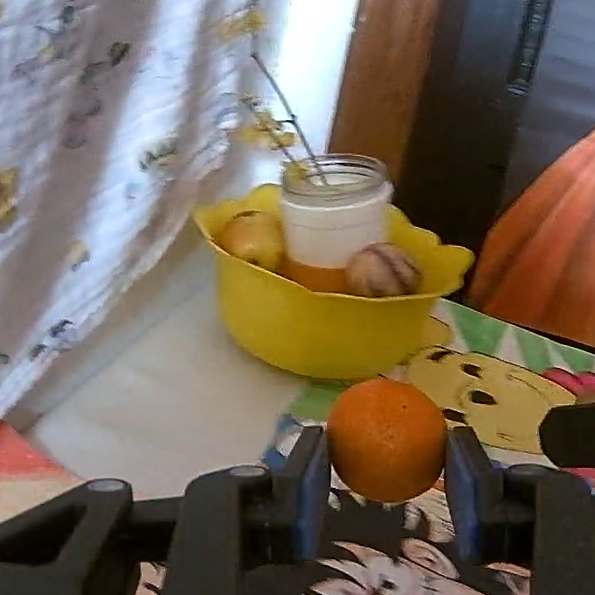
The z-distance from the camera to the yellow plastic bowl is 46 cm.
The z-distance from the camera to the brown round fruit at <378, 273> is 44 cm.
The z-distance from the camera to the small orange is 15 cm.
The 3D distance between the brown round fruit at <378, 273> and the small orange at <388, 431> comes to 30 cm.
